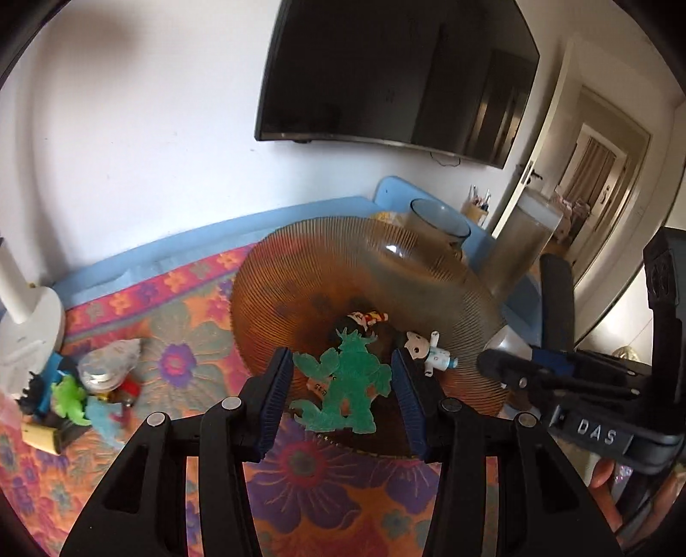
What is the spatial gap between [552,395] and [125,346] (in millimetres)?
309

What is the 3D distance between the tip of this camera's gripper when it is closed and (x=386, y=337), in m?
0.136

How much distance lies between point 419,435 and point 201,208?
15.50 inches

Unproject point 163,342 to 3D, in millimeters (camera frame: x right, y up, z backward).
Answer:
(-170, -55, -209)

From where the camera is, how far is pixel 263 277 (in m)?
0.240

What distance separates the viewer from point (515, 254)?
1.007 feet

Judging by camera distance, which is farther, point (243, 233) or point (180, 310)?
point (243, 233)

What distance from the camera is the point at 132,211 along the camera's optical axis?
264 mm

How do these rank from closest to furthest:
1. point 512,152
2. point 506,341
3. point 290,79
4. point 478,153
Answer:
point 506,341, point 290,79, point 478,153, point 512,152

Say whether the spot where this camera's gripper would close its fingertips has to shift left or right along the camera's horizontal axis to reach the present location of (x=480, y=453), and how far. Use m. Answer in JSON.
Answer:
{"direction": "right", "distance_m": 0.037}

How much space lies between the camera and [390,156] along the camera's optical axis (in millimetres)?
532

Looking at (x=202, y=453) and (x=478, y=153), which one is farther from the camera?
(x=478, y=153)

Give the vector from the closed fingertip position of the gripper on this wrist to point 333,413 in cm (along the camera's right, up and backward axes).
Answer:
(-0.3, -2.5, 1.6)

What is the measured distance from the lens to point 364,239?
0.328 meters

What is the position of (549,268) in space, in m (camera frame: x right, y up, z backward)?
(0.248, 0.021, -0.237)

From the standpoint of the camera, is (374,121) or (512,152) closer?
(374,121)

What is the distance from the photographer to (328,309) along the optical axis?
0.291 meters

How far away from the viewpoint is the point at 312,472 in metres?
0.165

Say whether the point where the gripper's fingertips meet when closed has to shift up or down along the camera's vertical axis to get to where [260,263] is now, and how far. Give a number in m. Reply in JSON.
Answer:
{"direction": "up", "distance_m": 0.055}

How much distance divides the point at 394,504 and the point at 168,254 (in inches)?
14.84

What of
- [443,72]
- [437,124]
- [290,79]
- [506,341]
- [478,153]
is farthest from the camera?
[478,153]

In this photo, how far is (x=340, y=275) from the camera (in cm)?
32.4

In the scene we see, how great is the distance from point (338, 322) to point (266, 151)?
11.16 inches

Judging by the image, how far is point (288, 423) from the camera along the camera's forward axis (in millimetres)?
191

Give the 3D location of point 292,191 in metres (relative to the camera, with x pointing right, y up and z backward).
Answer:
(-0.083, 0.167, -0.439)

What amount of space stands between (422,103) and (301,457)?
0.498 m

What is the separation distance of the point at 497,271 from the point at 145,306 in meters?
0.456
